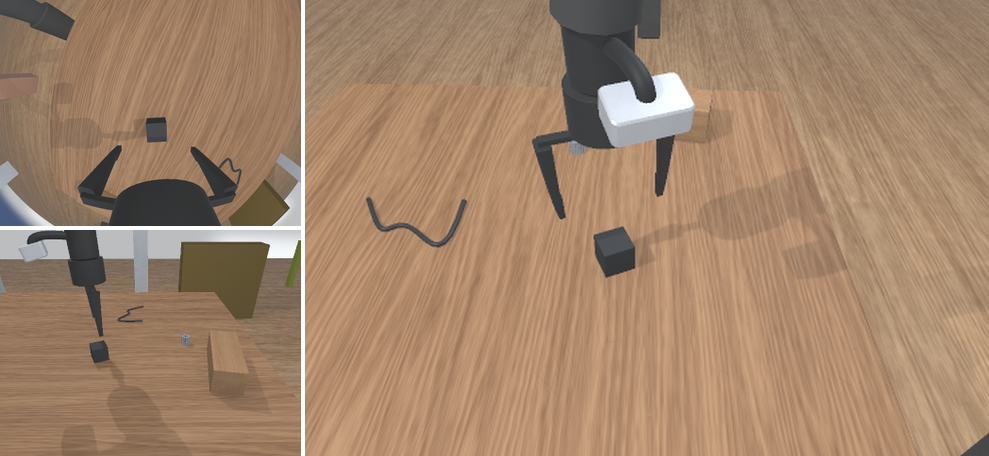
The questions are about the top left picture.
the block at (156, 129) distance from lens (millimeters) ... 212
the block at (156, 129) vertical alignment error from the gripper axis, hand camera (millimeters; use signs: + is down) ... -12
